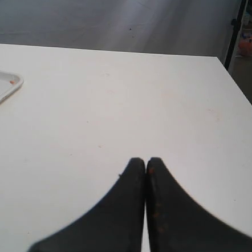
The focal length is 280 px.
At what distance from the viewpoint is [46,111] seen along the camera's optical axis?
1.513 feet

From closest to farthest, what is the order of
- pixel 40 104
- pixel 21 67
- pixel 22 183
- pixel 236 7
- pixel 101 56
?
1. pixel 22 183
2. pixel 40 104
3. pixel 21 67
4. pixel 101 56
5. pixel 236 7

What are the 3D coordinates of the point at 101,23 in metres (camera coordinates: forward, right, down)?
(1.186, -0.105, -0.434)

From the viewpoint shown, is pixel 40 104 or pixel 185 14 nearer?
pixel 40 104

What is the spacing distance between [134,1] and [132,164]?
3.790 feet

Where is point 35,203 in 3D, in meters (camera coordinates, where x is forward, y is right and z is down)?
(0.317, -0.097, 0.084)

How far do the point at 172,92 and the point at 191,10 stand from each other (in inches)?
30.27

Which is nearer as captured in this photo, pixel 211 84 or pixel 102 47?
pixel 211 84

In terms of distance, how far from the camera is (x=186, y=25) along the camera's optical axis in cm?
119.3

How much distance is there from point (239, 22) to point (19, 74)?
3.249 ft

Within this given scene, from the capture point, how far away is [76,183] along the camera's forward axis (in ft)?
1.125

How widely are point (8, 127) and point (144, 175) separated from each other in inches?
14.29

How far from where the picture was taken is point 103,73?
584mm

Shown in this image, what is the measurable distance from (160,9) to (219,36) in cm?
29.4

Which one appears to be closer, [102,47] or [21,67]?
[21,67]

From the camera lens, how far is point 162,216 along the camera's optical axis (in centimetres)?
7.2

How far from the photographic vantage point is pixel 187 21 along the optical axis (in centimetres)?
118.1

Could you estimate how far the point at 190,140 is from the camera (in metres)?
0.423

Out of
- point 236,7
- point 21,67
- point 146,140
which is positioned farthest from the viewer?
point 236,7

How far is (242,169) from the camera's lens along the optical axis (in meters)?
0.378

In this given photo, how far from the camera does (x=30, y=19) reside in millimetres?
1148

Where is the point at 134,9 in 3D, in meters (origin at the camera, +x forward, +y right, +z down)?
(1.156, 0.034, -0.486)

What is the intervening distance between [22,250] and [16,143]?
6.28 inches
